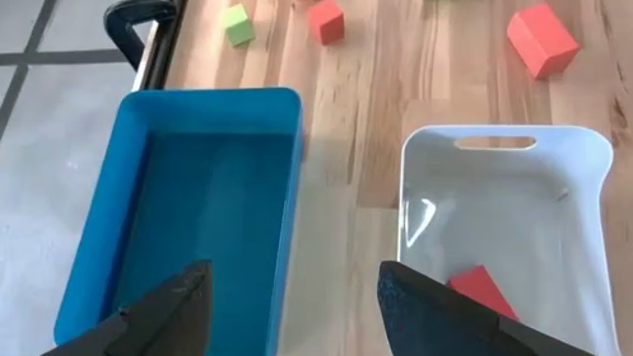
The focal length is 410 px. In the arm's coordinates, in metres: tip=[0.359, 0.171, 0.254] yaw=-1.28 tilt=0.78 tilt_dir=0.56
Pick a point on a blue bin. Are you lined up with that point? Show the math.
Blue bin: pixel (199, 219)
Going straight down, the gripper lands at: (360, 350)
Error right in the picture ≈ -0.148 m
Error up in the picture ≈ 0.130 m
Picture right, in the arm's axes = (cos(yaw), sin(yaw)) = (cos(-1.28), sin(-1.28)) = (0.287, -0.958)
Picture up, in the arm's axes = (-sin(yaw), cos(yaw)) = (0.958, 0.287)
Move = error right × picture right + error up × picture up = -0.148 × (0.287, -0.958) + 0.130 × (0.958, 0.287) = (0.082, 0.179) m
Target = tip + move = (0.359, 0.171) + (0.082, 0.179) = (0.441, 0.350) m
Length of the move = √(0.082² + 0.179²) = 0.197 m
Lined up (within 0.02 m)? 0.197 ≥ 0.02, so no
